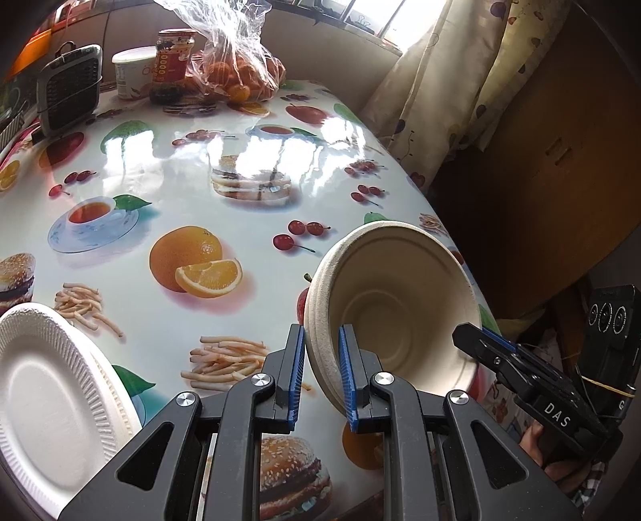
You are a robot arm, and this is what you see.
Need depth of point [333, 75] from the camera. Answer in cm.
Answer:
56.6 centimeters
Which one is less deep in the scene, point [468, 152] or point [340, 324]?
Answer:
Point [340, 324]
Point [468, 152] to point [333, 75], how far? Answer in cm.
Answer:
63.3 centimeters
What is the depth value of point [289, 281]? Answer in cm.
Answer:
21.2 centimeters
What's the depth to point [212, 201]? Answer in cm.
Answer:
22.2 centimeters
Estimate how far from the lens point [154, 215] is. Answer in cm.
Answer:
18.8 centimeters
